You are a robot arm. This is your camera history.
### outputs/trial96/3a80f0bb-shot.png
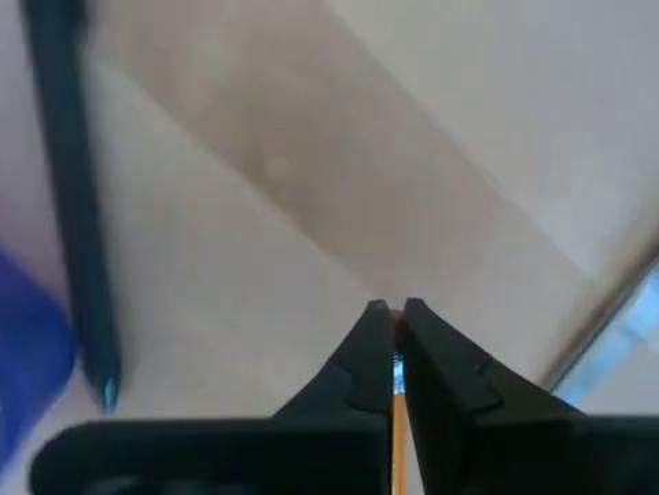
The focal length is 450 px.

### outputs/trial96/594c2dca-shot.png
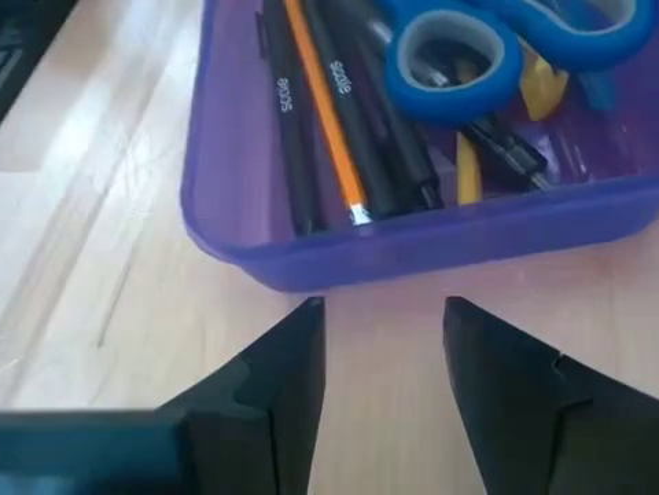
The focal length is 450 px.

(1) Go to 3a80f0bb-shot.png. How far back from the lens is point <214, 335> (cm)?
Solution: 13.2cm
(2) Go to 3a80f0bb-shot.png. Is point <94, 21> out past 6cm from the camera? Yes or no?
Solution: yes
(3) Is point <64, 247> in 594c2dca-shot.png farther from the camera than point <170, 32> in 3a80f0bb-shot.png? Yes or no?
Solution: yes
